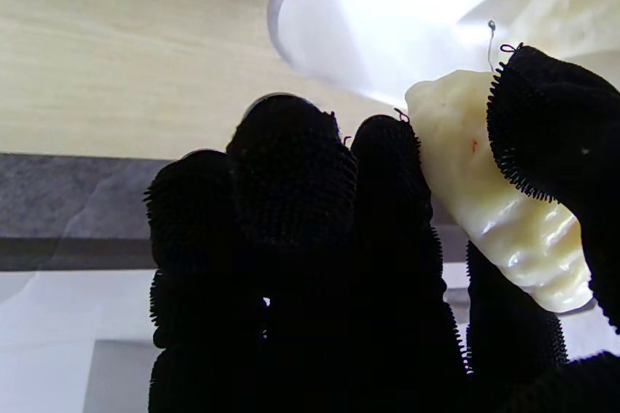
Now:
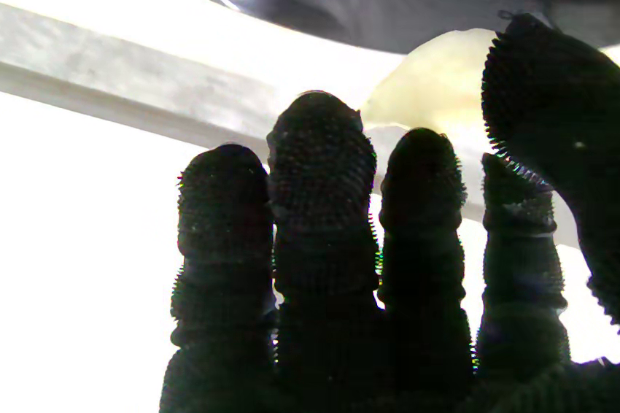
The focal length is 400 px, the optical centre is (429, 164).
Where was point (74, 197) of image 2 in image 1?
out of view
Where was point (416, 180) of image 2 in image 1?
moved
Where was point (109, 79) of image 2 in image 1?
out of view
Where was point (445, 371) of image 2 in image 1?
on the gripper
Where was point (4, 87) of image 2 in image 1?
out of view
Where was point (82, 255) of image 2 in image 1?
out of view
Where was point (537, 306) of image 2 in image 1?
moved
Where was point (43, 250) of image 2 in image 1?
out of view
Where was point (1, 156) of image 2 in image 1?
out of view
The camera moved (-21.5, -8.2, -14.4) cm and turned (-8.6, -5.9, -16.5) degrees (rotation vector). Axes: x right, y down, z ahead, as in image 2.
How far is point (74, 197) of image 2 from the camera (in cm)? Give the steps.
Match in image 1: out of view, so can't triangulate
Estimated depth: about 30.9 cm
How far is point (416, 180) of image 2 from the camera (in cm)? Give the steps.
Match in image 1: it moved, so can't triangulate
Estimated depth: about 10.9 cm
